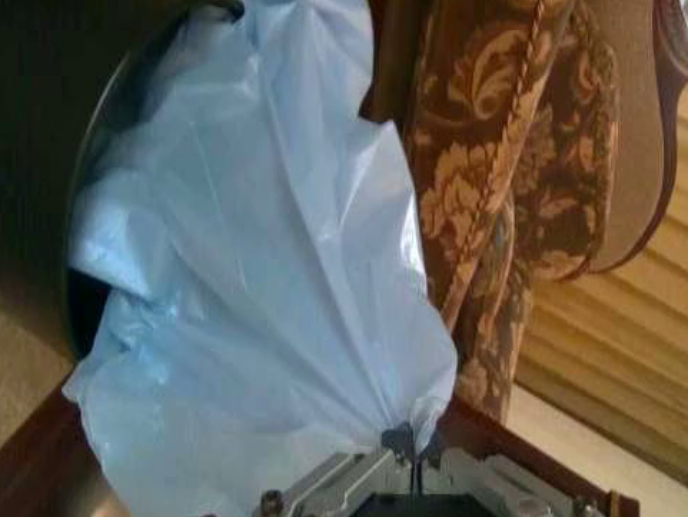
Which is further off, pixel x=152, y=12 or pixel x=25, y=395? Pixel x=25, y=395.
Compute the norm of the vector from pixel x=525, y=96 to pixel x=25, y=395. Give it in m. Roughly 0.806 meters.
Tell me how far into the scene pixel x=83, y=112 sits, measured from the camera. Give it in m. Roughly 0.260 meters.
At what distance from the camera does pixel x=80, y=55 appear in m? Roughly 0.265 meters.
